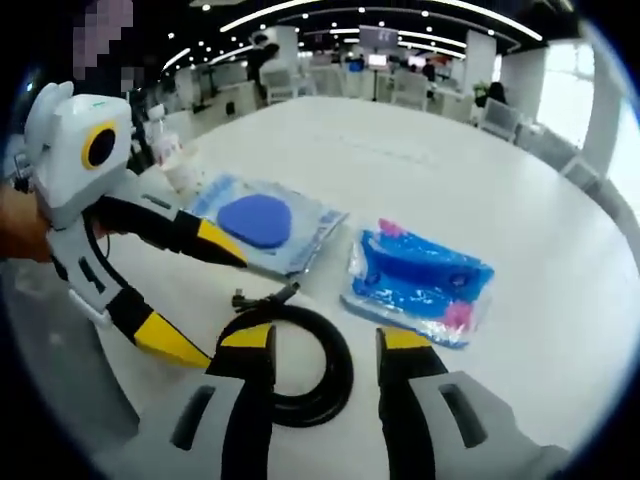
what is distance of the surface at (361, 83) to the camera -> ~2788 mm
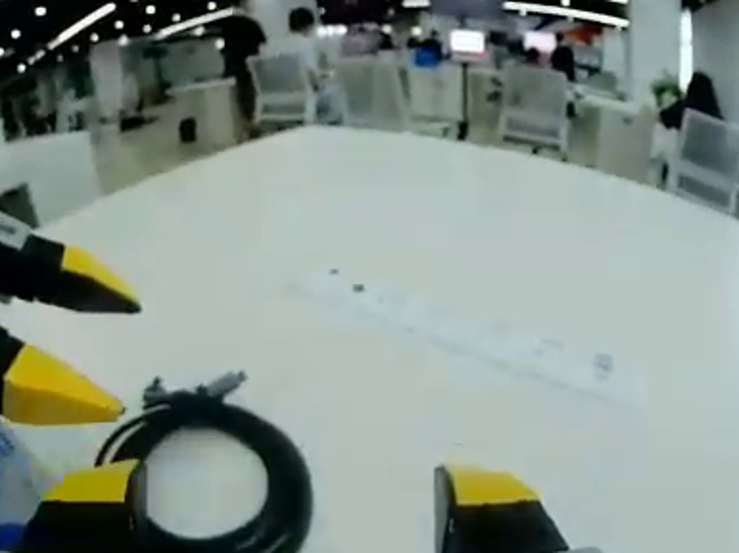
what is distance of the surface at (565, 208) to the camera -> ~503 mm
